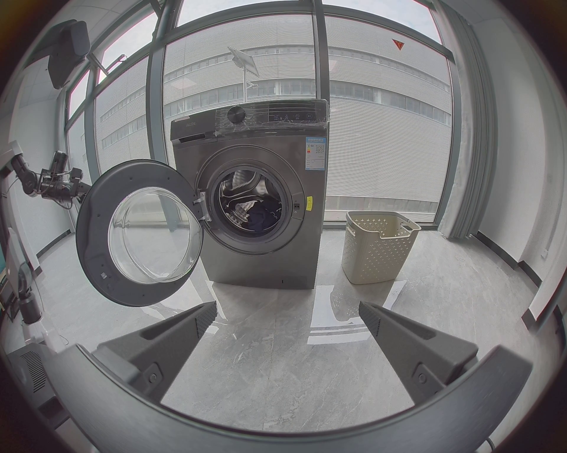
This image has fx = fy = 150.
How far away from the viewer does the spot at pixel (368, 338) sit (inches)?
19.7in

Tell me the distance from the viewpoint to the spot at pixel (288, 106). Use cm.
40.7cm

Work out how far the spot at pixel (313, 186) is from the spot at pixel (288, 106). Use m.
0.279m

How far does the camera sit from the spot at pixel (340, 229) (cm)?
137.3cm

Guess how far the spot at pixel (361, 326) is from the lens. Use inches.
22.0in

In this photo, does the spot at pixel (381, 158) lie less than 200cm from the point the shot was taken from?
Yes

